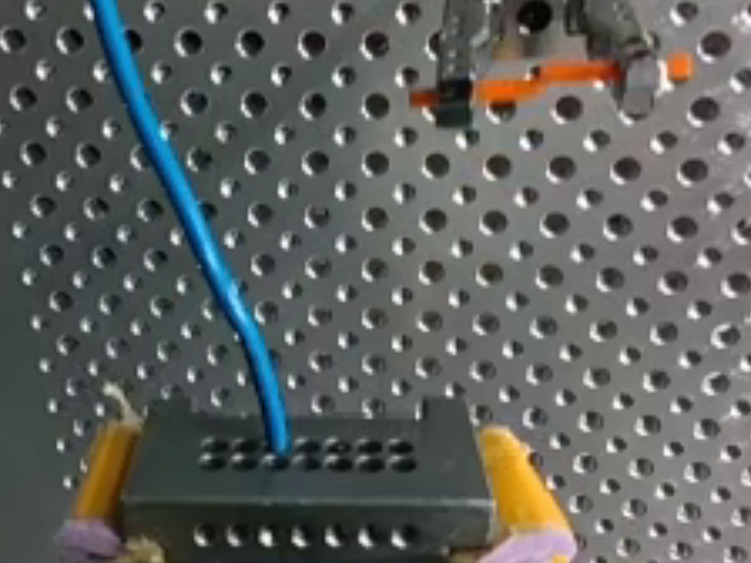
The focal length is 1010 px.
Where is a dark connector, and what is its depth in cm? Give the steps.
Location: (303, 511)
Edge pixels: (119, 480), (484, 480)
Apparent size = 484 - 119 = 365 px
True size ≈ 4.1 cm
Depth = focal length · true size / apparent size = 1010 · 4.1 / 365 = 11.3 cm
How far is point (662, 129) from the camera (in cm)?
31.6
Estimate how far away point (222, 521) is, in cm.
11.1
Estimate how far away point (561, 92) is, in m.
0.314
